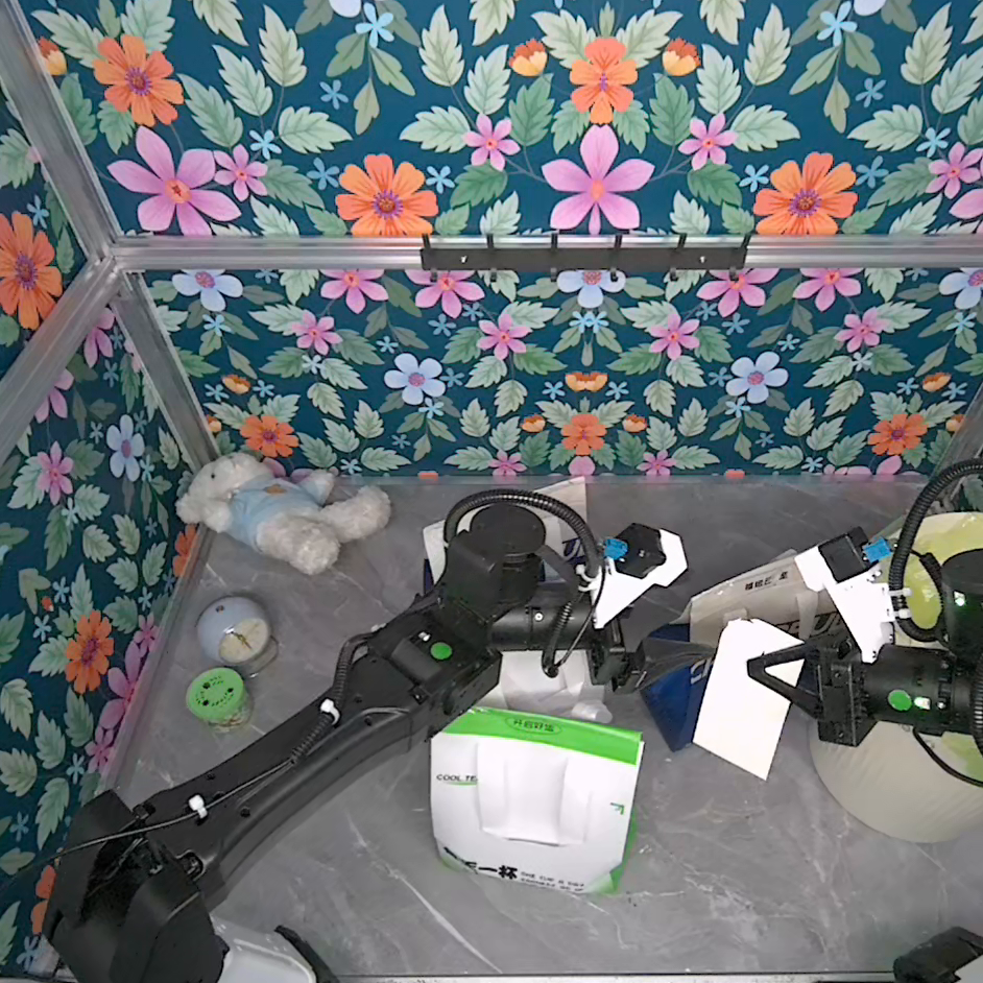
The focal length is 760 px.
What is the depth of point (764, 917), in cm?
82.1
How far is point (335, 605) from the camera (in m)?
1.078
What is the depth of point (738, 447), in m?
1.223
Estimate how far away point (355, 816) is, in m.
0.890
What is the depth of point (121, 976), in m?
0.414
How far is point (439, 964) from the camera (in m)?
0.795
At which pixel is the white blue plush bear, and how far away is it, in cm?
(286, 517), 106.8 cm
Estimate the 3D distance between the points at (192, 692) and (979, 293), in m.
1.136
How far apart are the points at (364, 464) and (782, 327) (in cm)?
67.2
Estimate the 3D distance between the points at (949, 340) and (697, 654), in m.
0.743
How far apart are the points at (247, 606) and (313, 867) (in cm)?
33.2
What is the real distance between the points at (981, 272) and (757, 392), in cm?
31.7
